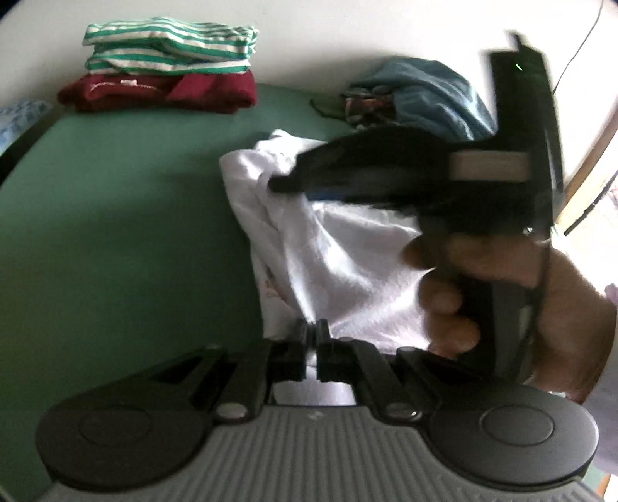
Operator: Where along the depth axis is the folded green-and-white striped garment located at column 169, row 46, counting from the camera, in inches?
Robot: approx. 9.9 inches
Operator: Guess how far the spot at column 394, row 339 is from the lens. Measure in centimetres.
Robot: approx. 17.6 centimetres
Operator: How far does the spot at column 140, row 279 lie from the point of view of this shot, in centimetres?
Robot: approx. 16.2 centimetres
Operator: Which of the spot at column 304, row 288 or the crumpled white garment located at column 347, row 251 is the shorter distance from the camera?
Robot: the spot at column 304, row 288
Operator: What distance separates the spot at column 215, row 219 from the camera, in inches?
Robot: approx. 8.5 inches
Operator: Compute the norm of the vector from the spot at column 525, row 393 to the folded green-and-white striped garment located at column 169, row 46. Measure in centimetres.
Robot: approx. 43.4 centimetres
